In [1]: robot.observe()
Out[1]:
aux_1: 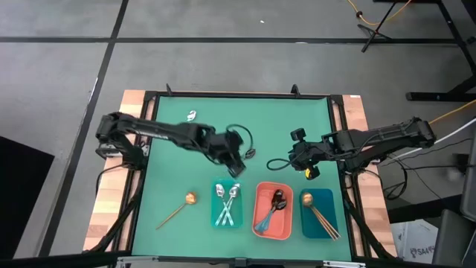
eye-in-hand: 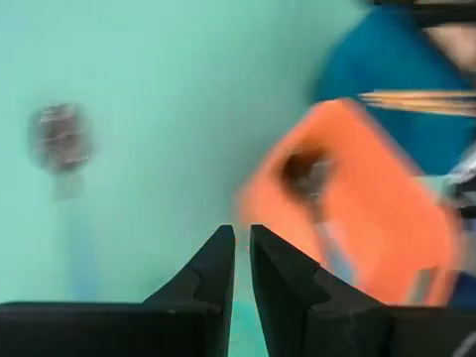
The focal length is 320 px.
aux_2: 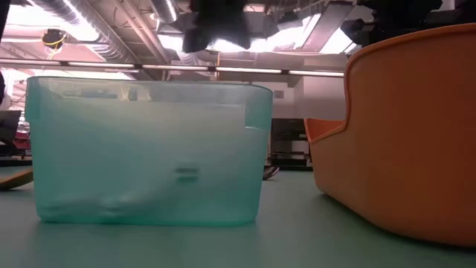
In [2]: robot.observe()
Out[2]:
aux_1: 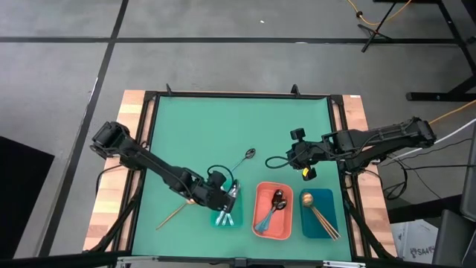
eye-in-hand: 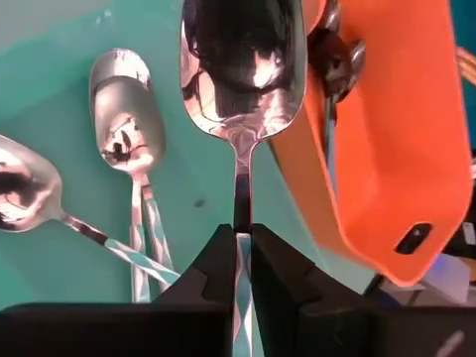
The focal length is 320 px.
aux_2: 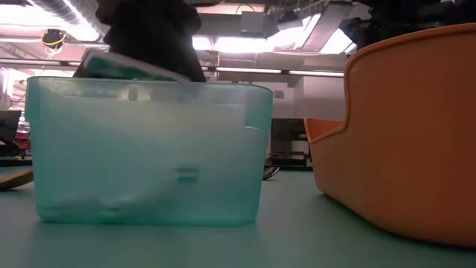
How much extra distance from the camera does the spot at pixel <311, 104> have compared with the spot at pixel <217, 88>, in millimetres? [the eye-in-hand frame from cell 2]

170 mm

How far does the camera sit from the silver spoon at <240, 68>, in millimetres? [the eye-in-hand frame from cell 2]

102 mm

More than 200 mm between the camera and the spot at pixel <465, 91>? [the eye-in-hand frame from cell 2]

yes

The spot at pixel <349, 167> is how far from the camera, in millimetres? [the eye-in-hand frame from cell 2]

308 mm

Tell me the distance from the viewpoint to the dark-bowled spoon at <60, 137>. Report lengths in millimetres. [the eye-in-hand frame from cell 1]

264 mm

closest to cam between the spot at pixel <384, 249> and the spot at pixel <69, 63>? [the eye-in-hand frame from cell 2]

the spot at pixel <69, 63>

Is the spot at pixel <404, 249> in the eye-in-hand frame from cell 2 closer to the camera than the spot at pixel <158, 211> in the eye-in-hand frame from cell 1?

yes

